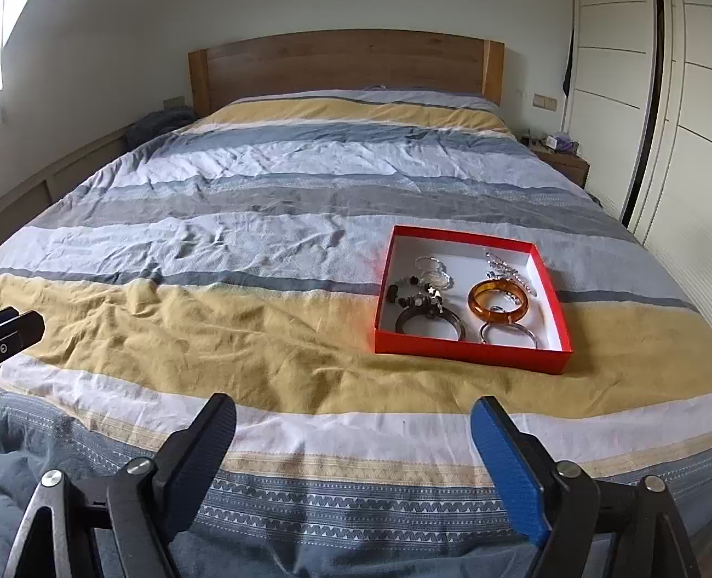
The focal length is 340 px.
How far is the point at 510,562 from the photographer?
0.159 meters

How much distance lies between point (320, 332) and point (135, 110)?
230.3cm

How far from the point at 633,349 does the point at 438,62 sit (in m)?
1.838

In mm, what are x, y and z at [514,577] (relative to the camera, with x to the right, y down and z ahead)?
(111, 197, 148)

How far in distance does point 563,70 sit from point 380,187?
1.896 meters

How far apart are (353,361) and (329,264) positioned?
17.1 cm

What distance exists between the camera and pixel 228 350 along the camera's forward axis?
1.076 ft

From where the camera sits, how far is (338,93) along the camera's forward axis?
1.473m

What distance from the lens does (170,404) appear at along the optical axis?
276 millimetres

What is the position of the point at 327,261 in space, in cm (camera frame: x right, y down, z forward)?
(-3.8, -3.7, 46.1)

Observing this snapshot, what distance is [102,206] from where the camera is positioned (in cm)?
70.0

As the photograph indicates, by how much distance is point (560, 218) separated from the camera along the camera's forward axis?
1.956 ft

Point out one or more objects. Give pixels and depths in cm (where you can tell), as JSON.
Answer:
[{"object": "silver ring bangle", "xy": [483, 328]}, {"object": "dark bracelet", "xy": [407, 314]}, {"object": "silver chain", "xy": [503, 266]}, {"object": "wooden headboard", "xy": [346, 66], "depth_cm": 160.7}, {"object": "nightstand", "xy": [563, 159], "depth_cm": 150.7}]

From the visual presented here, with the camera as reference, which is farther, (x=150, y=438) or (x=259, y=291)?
(x=259, y=291)

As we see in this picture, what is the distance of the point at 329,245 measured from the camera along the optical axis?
49.4 cm

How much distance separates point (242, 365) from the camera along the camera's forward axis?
0.311 m

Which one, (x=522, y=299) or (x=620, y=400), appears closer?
(x=620, y=400)

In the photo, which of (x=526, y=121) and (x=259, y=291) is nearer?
(x=259, y=291)
